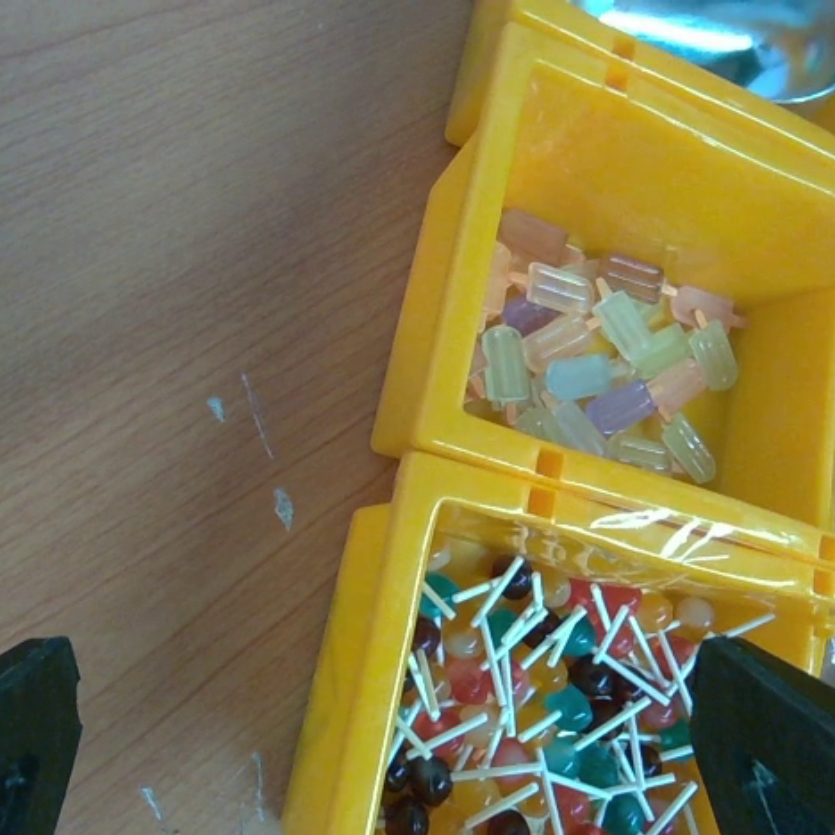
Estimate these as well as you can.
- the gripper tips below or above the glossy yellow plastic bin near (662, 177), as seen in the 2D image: below
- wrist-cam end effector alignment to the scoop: 5.6 inches right / 3.6 inches up
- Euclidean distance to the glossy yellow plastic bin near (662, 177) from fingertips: 7.7 inches
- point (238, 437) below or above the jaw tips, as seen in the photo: above
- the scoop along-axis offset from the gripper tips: 8.2 inches
